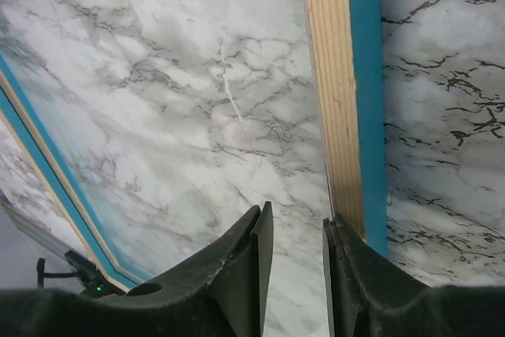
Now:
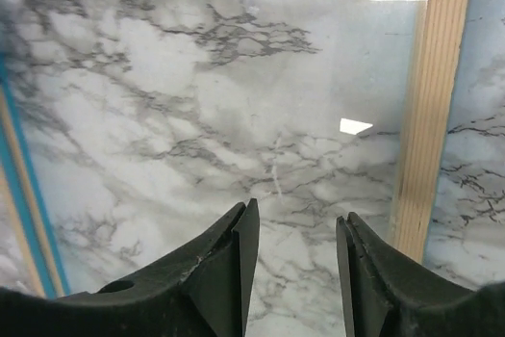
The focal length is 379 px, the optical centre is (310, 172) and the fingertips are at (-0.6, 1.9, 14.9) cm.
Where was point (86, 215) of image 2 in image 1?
[90, 152]
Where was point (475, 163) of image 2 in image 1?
[464, 51]
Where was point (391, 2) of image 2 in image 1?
out of view
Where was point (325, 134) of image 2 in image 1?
[269, 33]
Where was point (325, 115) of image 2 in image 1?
[263, 5]
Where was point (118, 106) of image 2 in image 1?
[72, 30]
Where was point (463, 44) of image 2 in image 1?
out of view
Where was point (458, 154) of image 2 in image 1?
[438, 40]
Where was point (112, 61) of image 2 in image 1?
out of view
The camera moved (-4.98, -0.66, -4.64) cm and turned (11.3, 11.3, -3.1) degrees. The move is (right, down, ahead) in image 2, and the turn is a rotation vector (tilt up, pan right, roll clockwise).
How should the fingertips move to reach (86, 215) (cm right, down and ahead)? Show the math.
Match in image 1: (90, 152)
Lens distortion: small
Without the rotation = (90, 152) rotated by (-11.3, -11.3, 3.1) degrees = (-27, 214)
Shift in x = -27 - 86 = -113 px
Pixels from centre = -27 - 310 = -337 px
Depth = (focal length * move right - pixels from centre * move ahead) / shift = (379 * (-4.98) - (-337) * (-4.64)) / (-113) = (-1887.42 - 1563.68) / (-113) = -3451.1 / (-113) = 30.5 cm
Right of the camera ≈ -18.3 cm
Down from the camera ≈ 3.6 cm
From the fingertips = (right, down, depth) - fingertips = (-18.3, 3.6, 30.5) - (-0.6, 1.9, 14.9) = (-17.7, 1.7, 15.6) cm
Is that point where the fingertips would close? no
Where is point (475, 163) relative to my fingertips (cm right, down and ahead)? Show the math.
Match in image 1: (464, 51)
Lens distortion: small
Without the rotation = (464, 51) rotated by (-11.3, -11.3, 3.1) degrees = (382, 140)
Shift in x = 382 - 475 = -93 px
Pixels from centre = 382 - 310 = 72 px
Depth = (focal length * move right - pixels from centre * move ahead) / shift = (379 * (-4.98) - 72 * (-4.64)) / (-93) = (-1887.42 - (-334.08)) / (-93) = -1553.34 / (-93) = 16.7 cm
Right of the camera = (x - centre x) * depth / focal length = (475 - 310) * 16.7 / 379 = 7.3 cm
Down from the camera = (y - centre y) * depth / focal length = (163 - 172) * 16.7 / 379 = -0.4 cm
From the fingertips = (right, down, depth) - fingertips = (7.3, -0.4, 16.7) - (-0.6, 1.9, 14.9) = (7.9, -2.3, 1.8) cm
Is that point where the fingertips would close? no
